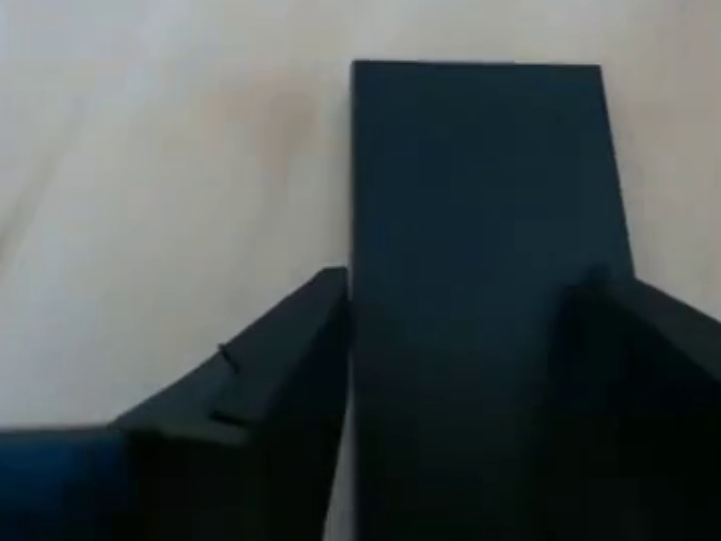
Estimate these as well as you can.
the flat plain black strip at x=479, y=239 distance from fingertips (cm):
1
